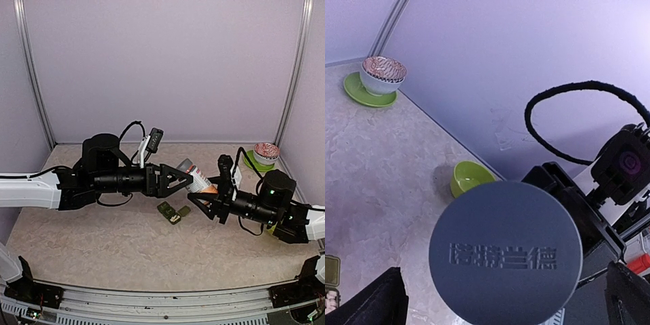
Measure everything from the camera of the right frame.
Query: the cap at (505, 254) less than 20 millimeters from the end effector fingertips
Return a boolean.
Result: False
